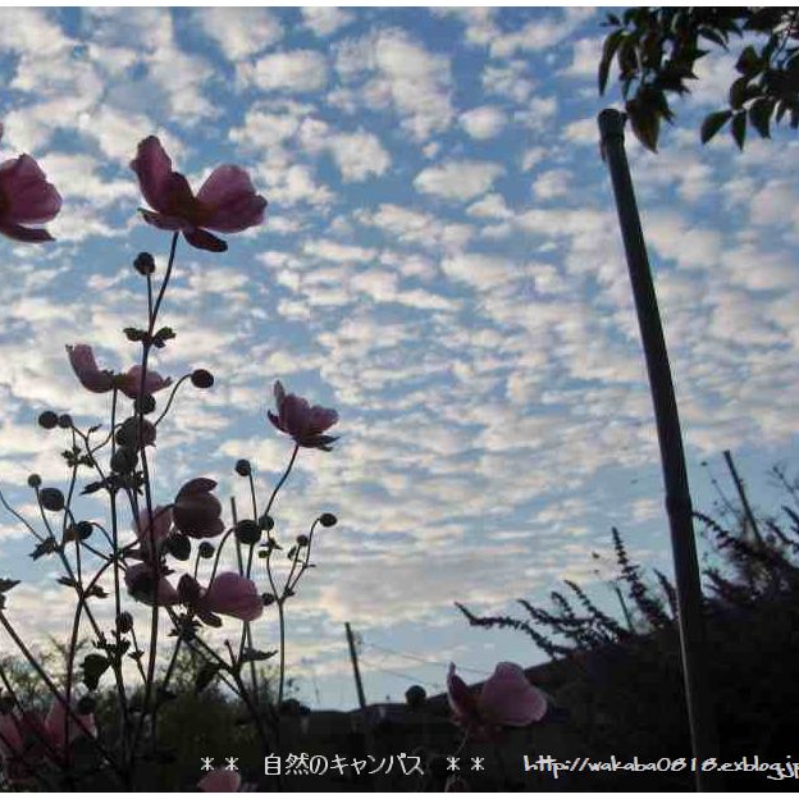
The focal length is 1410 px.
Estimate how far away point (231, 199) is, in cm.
67.1
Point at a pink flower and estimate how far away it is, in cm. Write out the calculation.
Pixel: (201, 208)
Edge pixels: (129, 164), (259, 224)
Span in the image = √((259 - 129)² + (224 - 164)²) = 143 px
Physical span ≈ 6.7 cm
Depth = focal length · physical span / span in the image = 1410 · 6.7 / 143 = 66.1 cm
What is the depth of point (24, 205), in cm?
62.1
